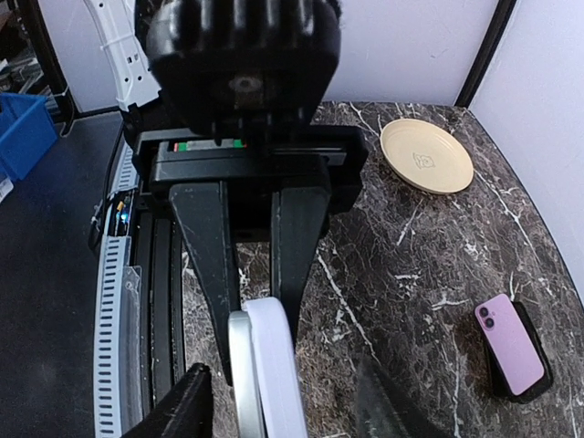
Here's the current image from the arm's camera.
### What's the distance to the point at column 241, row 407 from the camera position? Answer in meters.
Roughly 0.074 meters.

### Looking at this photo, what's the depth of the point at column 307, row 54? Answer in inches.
Approximately 2.3 inches.

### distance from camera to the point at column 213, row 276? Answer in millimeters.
I'd estimate 108 millimeters.

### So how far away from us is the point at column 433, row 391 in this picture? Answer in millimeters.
Close to 336 millimeters.

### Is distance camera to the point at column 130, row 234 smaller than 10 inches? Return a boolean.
False

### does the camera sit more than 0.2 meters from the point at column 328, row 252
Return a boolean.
True

